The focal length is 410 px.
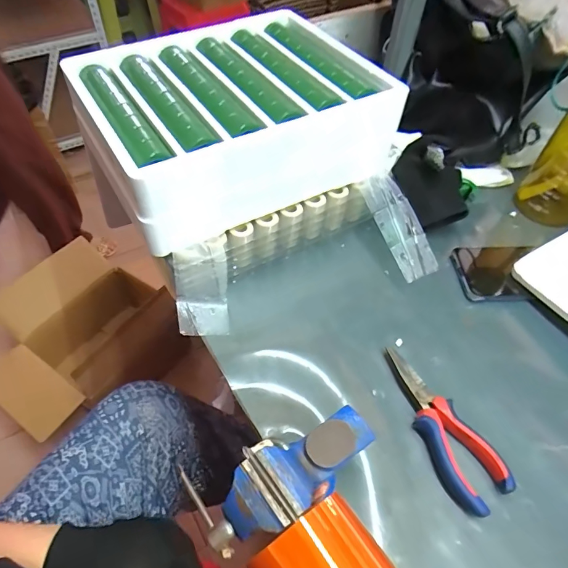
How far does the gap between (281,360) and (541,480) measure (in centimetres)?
25.4

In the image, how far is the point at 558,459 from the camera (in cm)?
37.6

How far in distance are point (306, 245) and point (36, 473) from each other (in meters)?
0.425

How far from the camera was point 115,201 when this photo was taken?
2.245 feet

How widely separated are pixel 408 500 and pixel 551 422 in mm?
165

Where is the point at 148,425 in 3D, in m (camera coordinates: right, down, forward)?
(-0.173, 0.181, 0.505)

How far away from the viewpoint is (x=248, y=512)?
0.265 m

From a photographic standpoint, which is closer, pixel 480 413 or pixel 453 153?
pixel 480 413

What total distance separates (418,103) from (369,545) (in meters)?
0.551

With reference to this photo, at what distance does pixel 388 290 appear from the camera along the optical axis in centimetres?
48.3

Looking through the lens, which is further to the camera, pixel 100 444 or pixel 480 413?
pixel 100 444

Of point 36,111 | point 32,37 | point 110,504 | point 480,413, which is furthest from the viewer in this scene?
point 32,37

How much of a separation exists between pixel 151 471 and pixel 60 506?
103mm

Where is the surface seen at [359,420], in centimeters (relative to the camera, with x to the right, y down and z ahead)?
(6.0, 11.0, 32.4)

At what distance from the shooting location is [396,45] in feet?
1.835

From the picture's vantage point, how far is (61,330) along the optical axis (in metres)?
1.246

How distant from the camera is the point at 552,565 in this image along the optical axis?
0.324 meters

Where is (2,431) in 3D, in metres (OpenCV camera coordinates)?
(-0.737, 0.387, 1.010)

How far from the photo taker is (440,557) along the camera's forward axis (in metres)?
0.321

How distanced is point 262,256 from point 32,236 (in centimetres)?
121.3

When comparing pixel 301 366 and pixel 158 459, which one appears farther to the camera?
pixel 158 459

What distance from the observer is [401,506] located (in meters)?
0.342

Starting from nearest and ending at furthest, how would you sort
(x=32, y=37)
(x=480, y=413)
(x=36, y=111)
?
(x=480, y=413) < (x=36, y=111) < (x=32, y=37)
